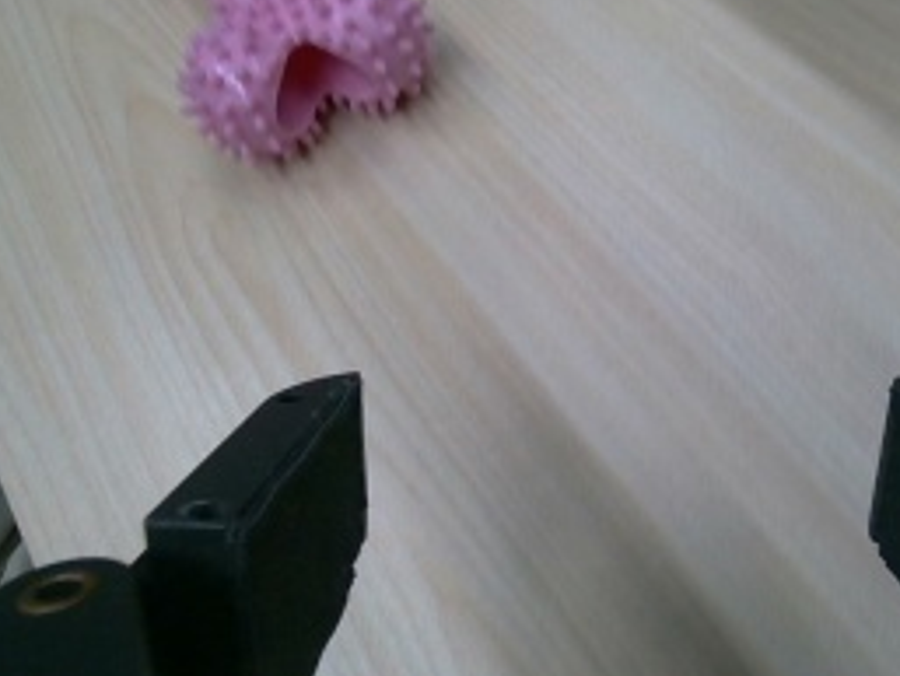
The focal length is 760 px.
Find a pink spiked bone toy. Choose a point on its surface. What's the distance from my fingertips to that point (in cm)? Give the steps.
Where the fingertips would meet: at (605, 408), depth ≈ 11.2 cm
Pink spiked bone toy: at (313, 40), depth ≈ 16.4 cm
Forward = object depth - fingertip depth = 16.4 - 11.2 = 5.2 cm
Right of the fingertips ≈ -5.9 cm
Down from the fingertips ≈ -7.6 cm
Straight-line distance = √(forward² + right² + down²) = √(5.2² + (-5.9)² + (-7.6)²) = 10.9 cm
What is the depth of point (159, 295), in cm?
17.7
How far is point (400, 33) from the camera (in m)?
0.165
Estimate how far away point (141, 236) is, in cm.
18.4
